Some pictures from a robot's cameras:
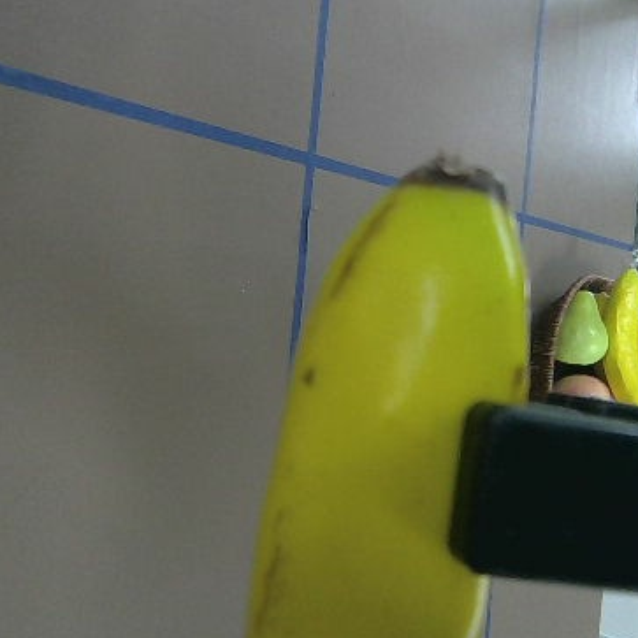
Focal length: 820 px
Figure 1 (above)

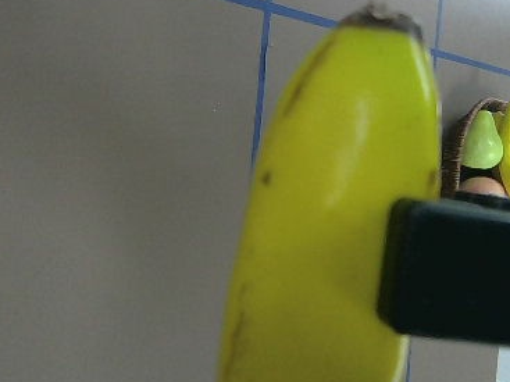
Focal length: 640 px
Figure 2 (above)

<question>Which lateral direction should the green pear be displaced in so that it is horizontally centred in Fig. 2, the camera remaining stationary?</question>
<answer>Left.</answer>
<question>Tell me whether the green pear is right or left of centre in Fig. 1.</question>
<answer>Right.</answer>
